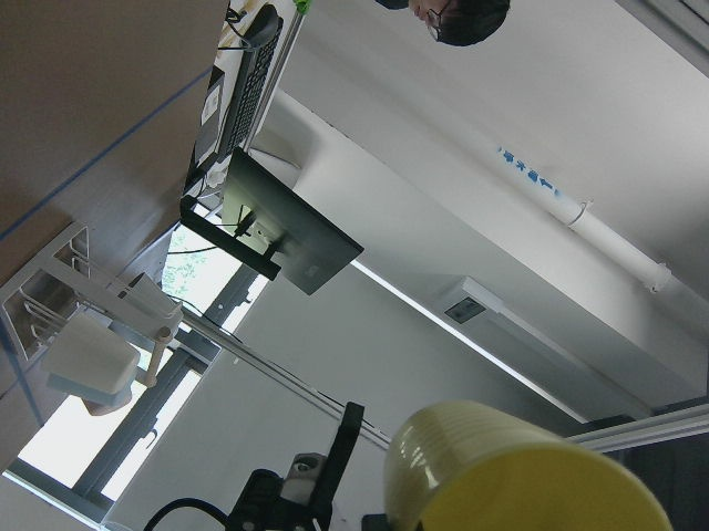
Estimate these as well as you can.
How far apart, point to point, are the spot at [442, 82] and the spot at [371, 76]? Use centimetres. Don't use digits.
forty-three centimetres
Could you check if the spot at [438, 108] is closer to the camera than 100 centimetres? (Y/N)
N
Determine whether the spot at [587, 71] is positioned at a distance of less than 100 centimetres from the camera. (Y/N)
N
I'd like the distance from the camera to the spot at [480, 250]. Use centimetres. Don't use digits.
two hundred fifty-one centimetres
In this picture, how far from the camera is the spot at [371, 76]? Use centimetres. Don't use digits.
two hundred forty-eight centimetres
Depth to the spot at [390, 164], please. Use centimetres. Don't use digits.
two hundred thirty-eight centimetres
